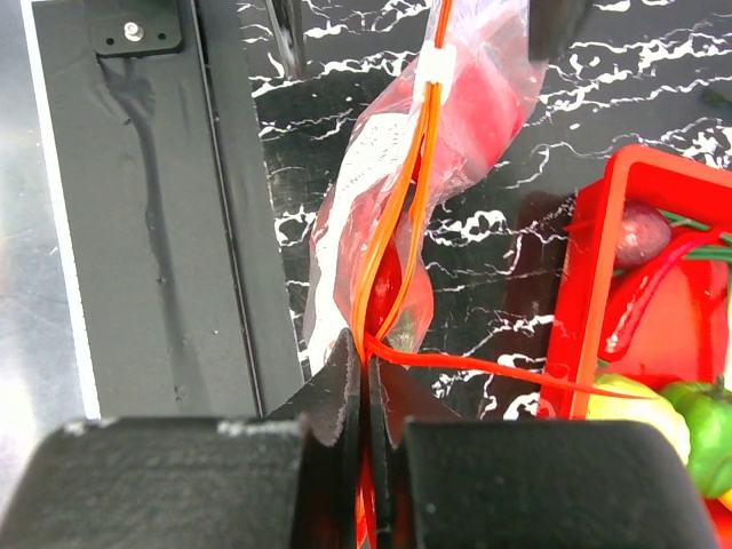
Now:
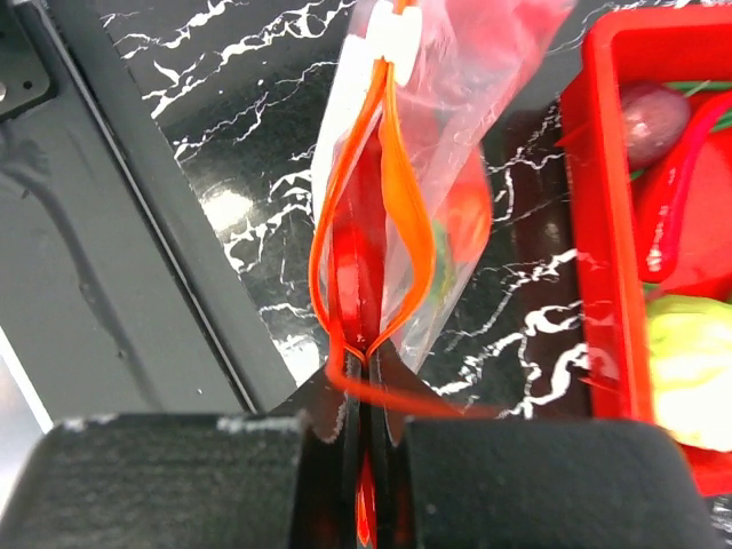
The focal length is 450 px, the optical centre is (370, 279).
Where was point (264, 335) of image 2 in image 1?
[283, 304]
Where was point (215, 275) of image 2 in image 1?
[258, 241]
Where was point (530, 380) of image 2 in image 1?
[486, 409]
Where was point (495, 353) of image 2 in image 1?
[465, 379]
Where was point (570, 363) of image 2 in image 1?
[521, 406]
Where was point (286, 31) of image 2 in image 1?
[382, 66]
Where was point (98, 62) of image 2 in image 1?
[223, 37]
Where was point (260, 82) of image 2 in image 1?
[348, 99]
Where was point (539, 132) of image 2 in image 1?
[553, 214]
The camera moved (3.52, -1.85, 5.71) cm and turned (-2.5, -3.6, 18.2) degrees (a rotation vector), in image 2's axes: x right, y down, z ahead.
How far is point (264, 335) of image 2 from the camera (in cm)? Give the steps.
Same point in image 1: (283, 304)
Lens distortion: small
Corrected for the turn = (283, 304) rotated by (2.5, 3.6, -18.2) degrees = (321, 306)
Shift in x = 321 - 264 = 57 px
Pixels from centre = 321 - 370 = -49 px
Depth = (focal length * move right - pixels from centre * move ahead) / shift = (450 * 3.52 - (-49) * 5.71) / 57 = (1584 - (-279.79)) / 57 = 1863.79 / 57 = 32.7 cm
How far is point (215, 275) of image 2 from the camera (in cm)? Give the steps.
Same point in image 1: (258, 241)
Lens distortion: small
Corrected for the turn = (258, 241) rotated by (2.5, 3.6, -18.2) degrees = (278, 254)
Shift in x = 278 - 215 = 63 px
Pixels from centre = 278 - 370 = -92 px
Depth = (focal length * move right - pixels from centre * move ahead) / shift = (450 * 3.52 - (-92) * 5.71) / 63 = (1584 - (-525.32)) / 63 = 2109.32 / 63 = 33.5 cm
